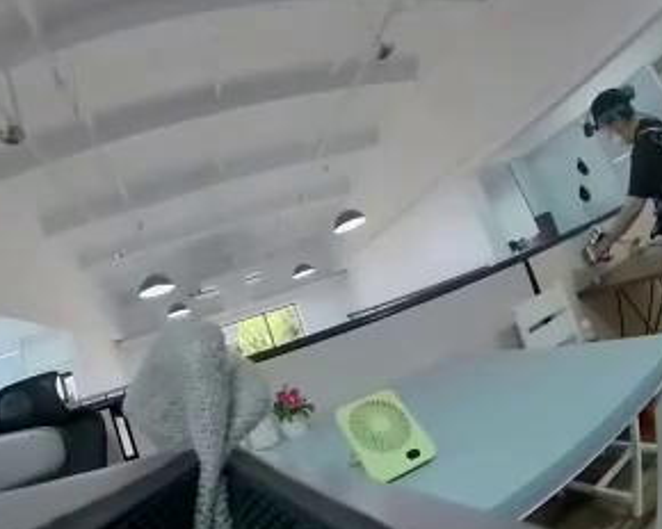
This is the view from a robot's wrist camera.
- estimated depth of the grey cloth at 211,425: 0.1 metres.
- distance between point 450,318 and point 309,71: 3.6 metres.
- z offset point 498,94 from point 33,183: 1.1 metres.
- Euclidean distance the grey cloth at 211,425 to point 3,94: 3.3 metres.
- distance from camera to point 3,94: 1.8 metres.
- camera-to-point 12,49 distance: 1.5 metres.
